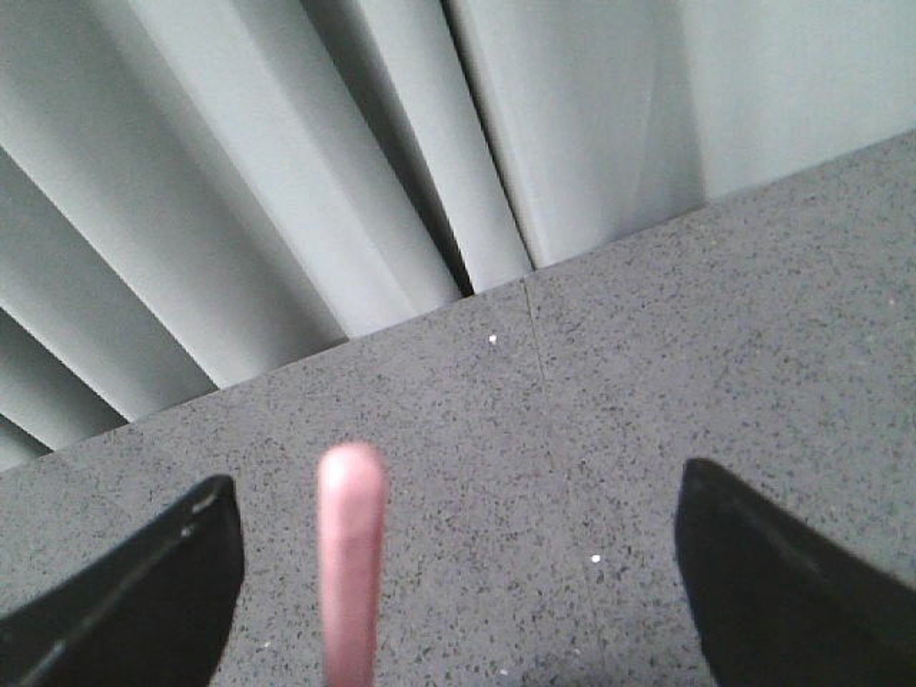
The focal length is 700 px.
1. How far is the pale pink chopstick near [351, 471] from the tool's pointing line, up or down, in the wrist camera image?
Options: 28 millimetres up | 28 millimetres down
28 millimetres up
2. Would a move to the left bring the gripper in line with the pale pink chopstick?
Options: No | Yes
Yes
